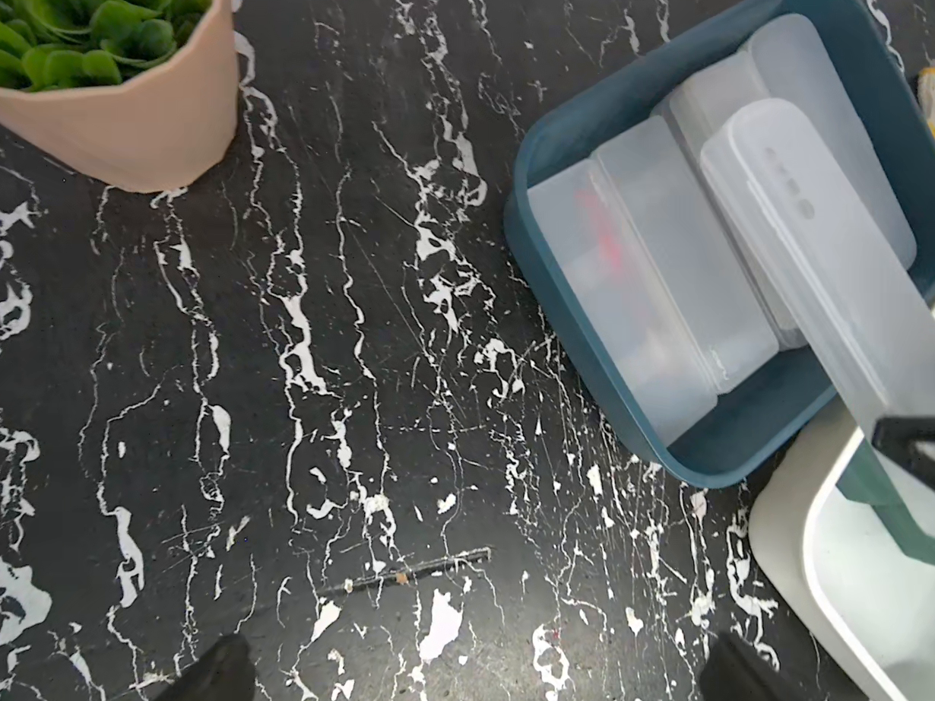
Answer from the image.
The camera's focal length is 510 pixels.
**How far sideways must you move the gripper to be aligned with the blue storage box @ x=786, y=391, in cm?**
right by 21.4 cm

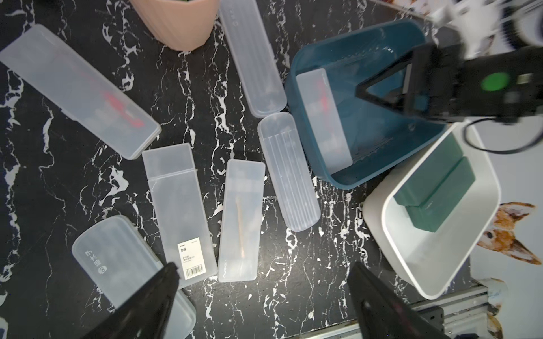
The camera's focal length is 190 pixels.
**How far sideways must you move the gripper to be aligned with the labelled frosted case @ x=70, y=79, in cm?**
left by 27.1 cm

